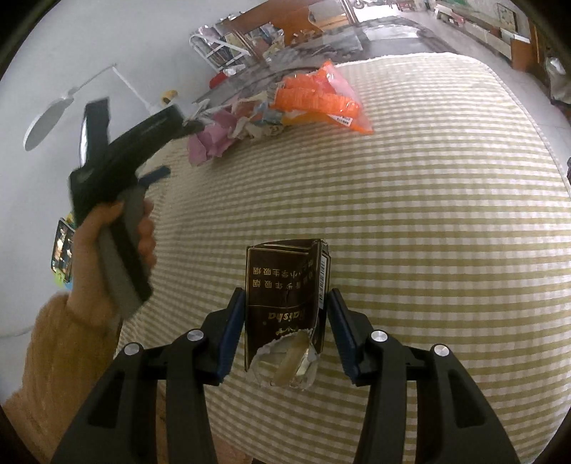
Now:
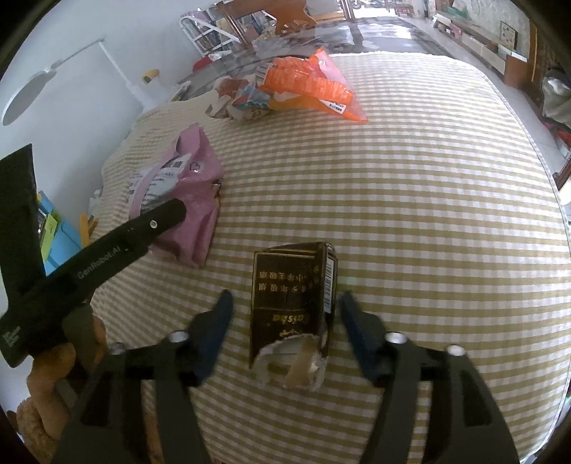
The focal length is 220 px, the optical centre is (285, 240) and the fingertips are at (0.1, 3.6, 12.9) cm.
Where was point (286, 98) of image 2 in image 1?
[296, 115]
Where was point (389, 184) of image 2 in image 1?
[401, 191]
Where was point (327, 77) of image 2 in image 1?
[335, 91]
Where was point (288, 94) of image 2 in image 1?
[298, 112]
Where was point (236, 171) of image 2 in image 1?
[254, 188]
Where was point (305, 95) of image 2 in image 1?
[313, 112]
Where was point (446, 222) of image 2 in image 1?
[456, 222]
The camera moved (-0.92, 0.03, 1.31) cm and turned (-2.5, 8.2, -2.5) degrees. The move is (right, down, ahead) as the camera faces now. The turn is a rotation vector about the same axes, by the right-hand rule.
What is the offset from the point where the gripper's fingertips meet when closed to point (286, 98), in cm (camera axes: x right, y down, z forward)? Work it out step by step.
In image 1: (296, 115)
Lens distortion: too large to triangulate
Estimated depth ≈ 17.1 cm
Right of the camera ≈ 0.0 cm
Down from the camera ≈ -13.0 cm
From the fingertips = (right, down, depth) − fingertips = (0.0, -13.0, 17.1) − (0.1, 3.6, 12.9) = (-0.1, -16.6, 4.2) cm
Between the fingers? no
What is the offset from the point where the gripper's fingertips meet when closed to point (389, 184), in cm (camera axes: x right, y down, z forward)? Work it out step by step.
In image 1: (401, 191)
Lens distortion: too large to triangulate
Estimated depth ≈ 14.5 cm
Right of the camera ≈ 7.6 cm
Down from the camera ≈ -4.1 cm
From the fingertips = (right, down, depth) − fingertips = (7.6, -4.1, 14.5) − (0.1, 3.6, 12.9) = (7.5, -7.7, 1.6) cm
Between the fingers? no
